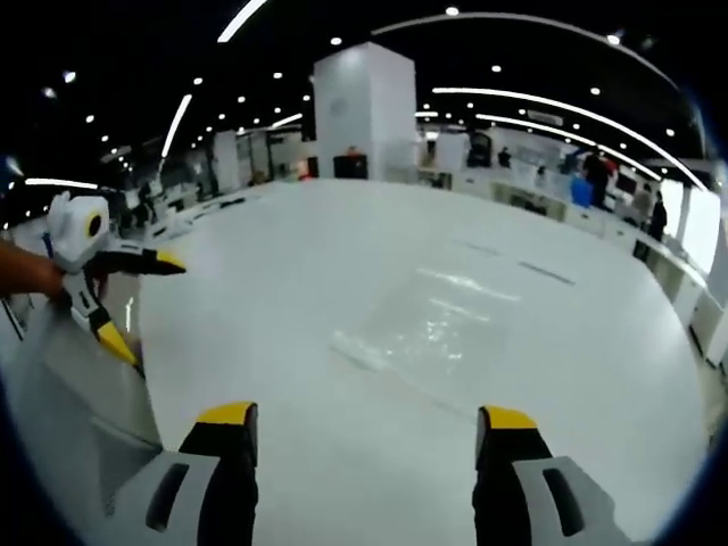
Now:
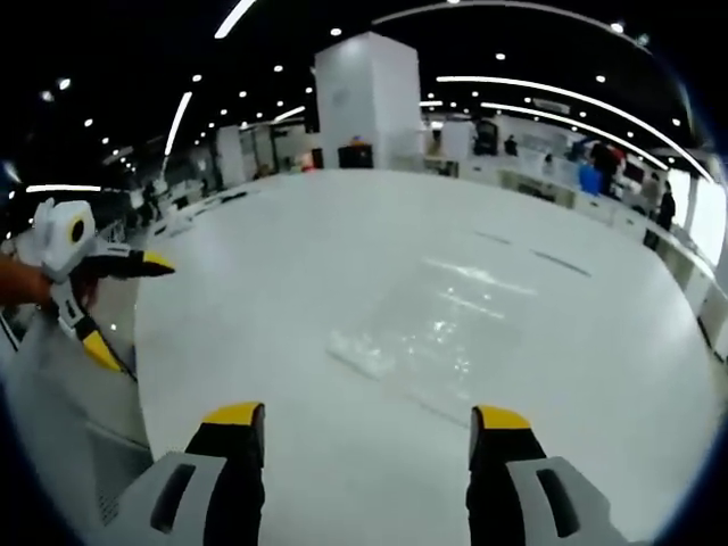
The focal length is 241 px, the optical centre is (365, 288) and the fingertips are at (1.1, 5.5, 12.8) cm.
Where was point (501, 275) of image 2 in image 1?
[491, 285]
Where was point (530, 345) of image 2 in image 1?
[517, 347]
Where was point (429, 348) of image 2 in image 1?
[423, 349]
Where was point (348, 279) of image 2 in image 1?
[347, 285]
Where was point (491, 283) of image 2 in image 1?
[481, 291]
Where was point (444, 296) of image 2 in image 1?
[435, 302]
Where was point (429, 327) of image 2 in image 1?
[422, 329]
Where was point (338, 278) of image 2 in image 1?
[337, 284]
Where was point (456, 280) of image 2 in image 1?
[447, 287]
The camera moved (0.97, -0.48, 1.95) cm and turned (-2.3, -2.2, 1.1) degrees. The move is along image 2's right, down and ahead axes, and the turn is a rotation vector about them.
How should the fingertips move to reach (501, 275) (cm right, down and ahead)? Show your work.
Match in image 1: (491, 285)
Lens distortion: too large to triangulate
Depth ≈ 29.8 cm
Right of the camera ≈ 18.9 cm
Down from the camera ≈ -1.7 cm
From the fingertips = (right, down, depth) - fingertips = (18.9, -1.7, 29.8) - (1.1, 5.5, 12.8) = (17.8, -7.2, 17.0) cm
Would closing now pinch that exact spot? no
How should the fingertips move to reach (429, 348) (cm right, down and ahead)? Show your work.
Match in image 1: (423, 349)
Lens distortion: small
Without the rotation = (423, 349) rotated by (2.3, 2.2, -1.1) degrees = (433, 338)
Disparity in y = 338 - 348 = -10 px
Pixels from centre = 338 - 288 = 50 px
Depth = (focal length · move down - pixels from centre · move ahead) / disparity = (241 · (-0.48) - 50 · 1.95) / (-10) = (-115.68 - 97.5) / (-10) = -213.18 / (-10) = 21.3 cm
Right of the camera ≈ 6.0 cm
Down from the camera ≈ 5.6 cm
From the fingertips = (right, down, depth) - fingertips = (6.0, 5.6, 21.3) - (1.1, 5.5, 12.8) = (4.9, 0.1, 8.5) cm
Would closing now pinch that exact spot? no
